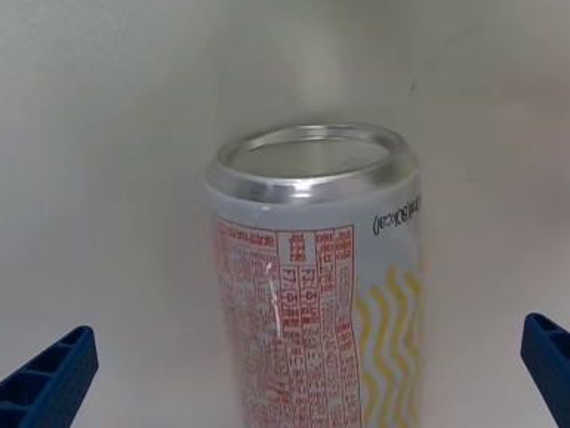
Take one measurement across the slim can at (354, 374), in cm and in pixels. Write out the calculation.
True size ≈ 4.8 cm
Opposite edges: (237, 377), (422, 373)
Size in the image = √((422 - 237)² + (377 - 373)²) = 185 px
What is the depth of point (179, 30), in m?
0.15
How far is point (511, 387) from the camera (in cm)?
22.2
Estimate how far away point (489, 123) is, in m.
0.18
